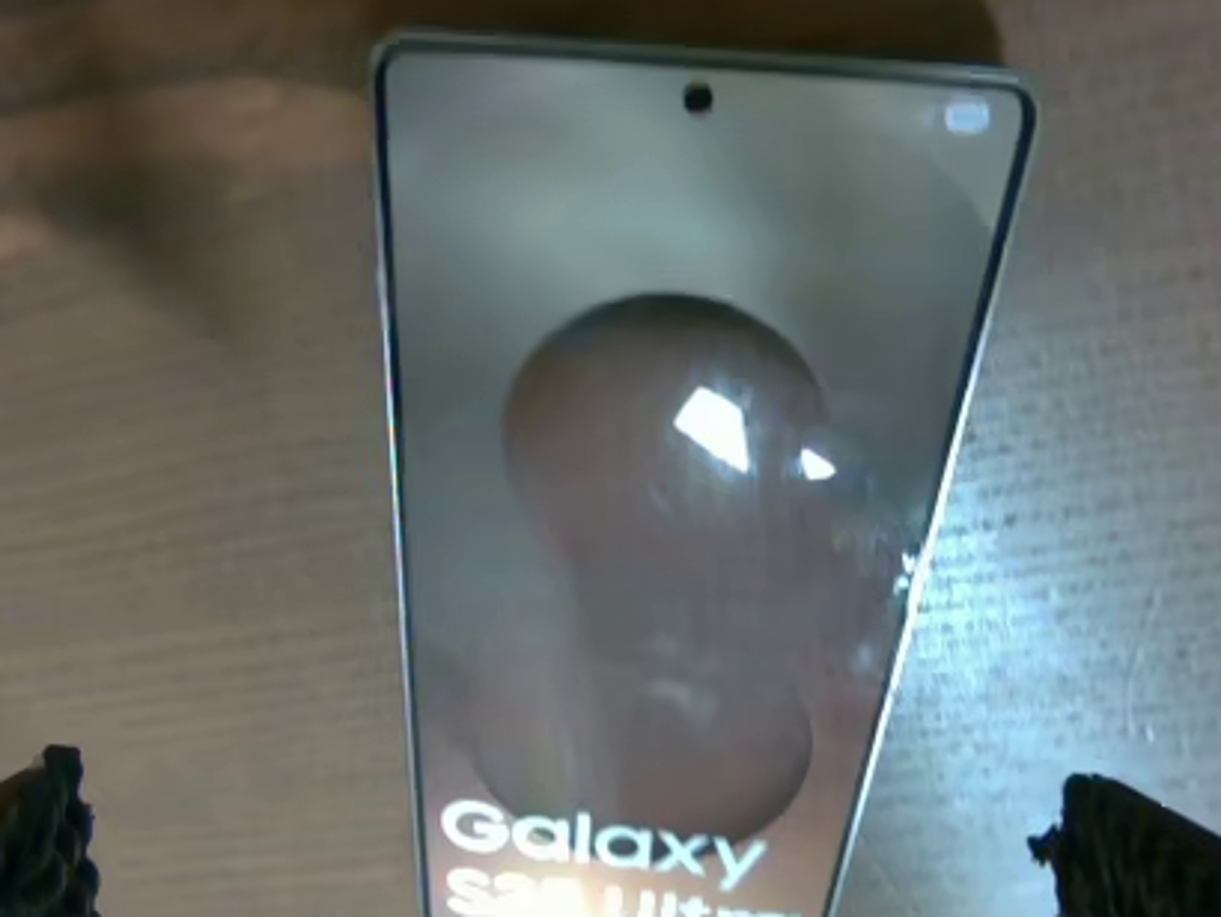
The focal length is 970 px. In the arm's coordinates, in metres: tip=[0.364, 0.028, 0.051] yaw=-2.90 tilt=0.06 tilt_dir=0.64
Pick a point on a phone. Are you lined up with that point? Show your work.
Phone: at (680, 546)
Where the gripper would land: (610, 543)
Gap right in the picture: about 0.010 m
Gap up in the picture: about 0.001 m
Picture right, in the arm's axes = (cos(yaw), sin(yaw)) = (cos(-2.90), sin(-2.90)) = (-0.971, -0.239)
Picture up, in the arm's axes = (-sin(yaw), cos(yaw)) = (0.239, -0.971)
Move = gap right * picture right + gap up * picture up = 0.010 * (-0.971, -0.239) + 0.001 * (0.239, -0.971) = (-0.009, -0.003) m
New position = tip + move = (0.364, 0.028) + (-0.009, -0.003) = (0.355, 0.025) m
Length of the move = sqrt((-0.009)^2 + (-0.003)^2) = 0.009 m
Lined up (within 0.02 m)? 0.009 < 0.02, so yes
